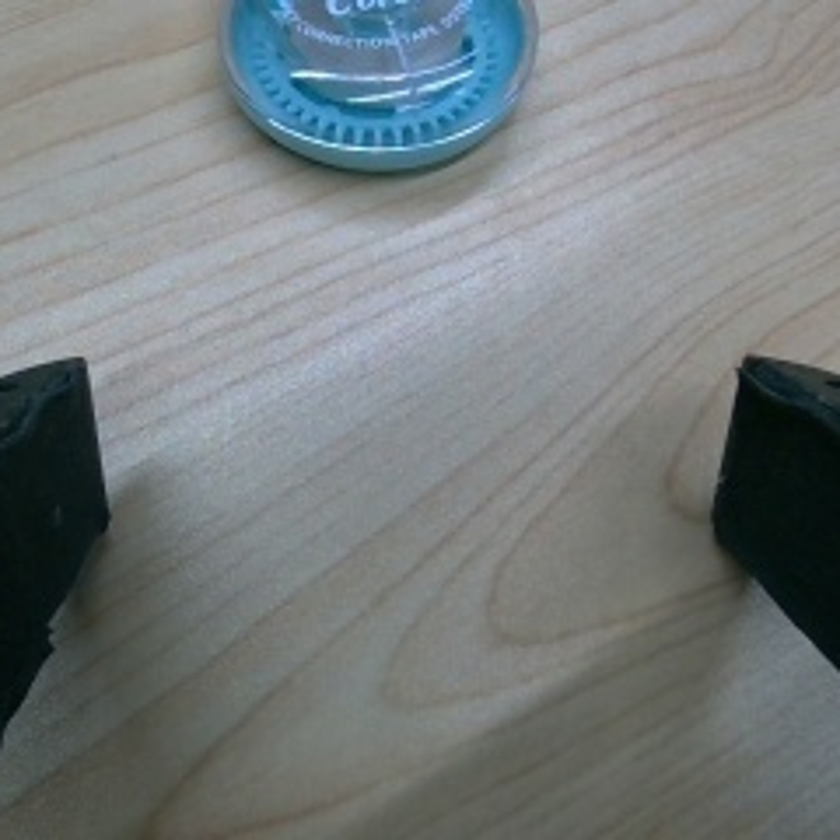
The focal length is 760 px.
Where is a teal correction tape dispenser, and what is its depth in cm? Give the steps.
Pixel: (379, 82)
Edge pixels: (236, 85), (519, 85)
Apparent size = 519 - 236 = 283 px
Physical size ≈ 4.7 cm
Depth = focal length × physical size / apparent size = 760 × 4.7 / 283 = 12.6 cm
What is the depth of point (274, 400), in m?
0.109
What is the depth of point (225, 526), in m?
0.101
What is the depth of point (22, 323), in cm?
11.3
